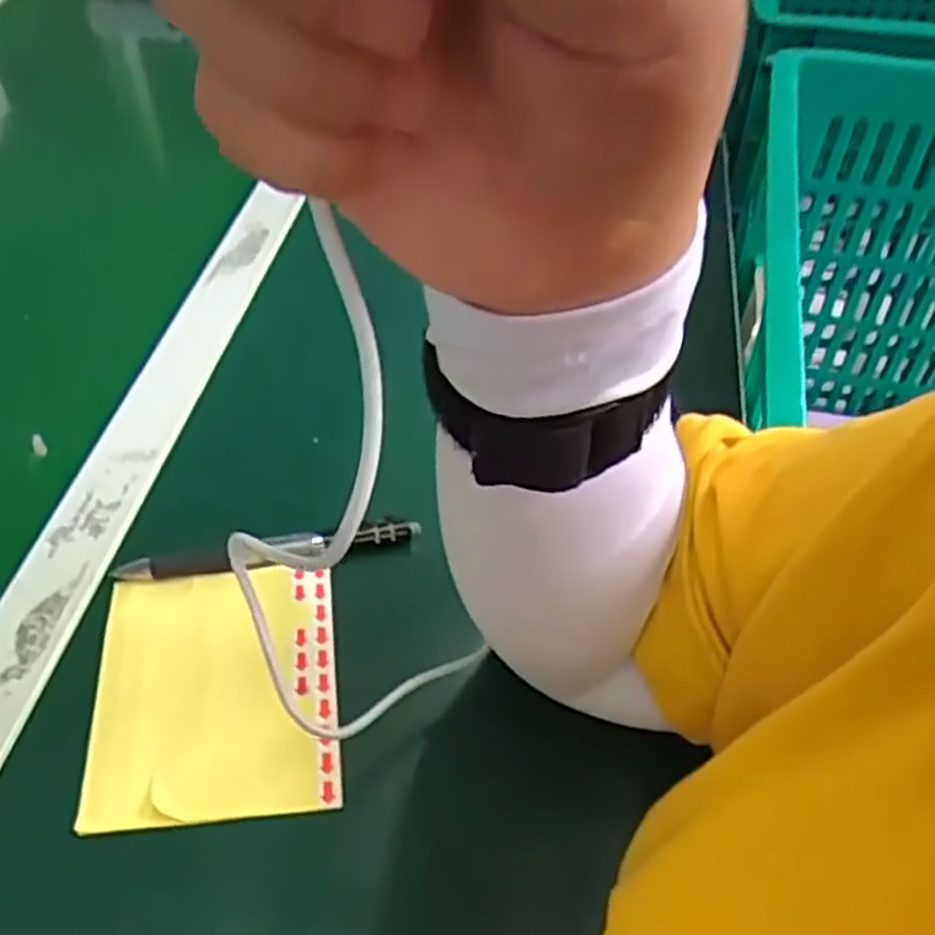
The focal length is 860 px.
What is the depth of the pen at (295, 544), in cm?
40.1
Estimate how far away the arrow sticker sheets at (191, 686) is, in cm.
36.1
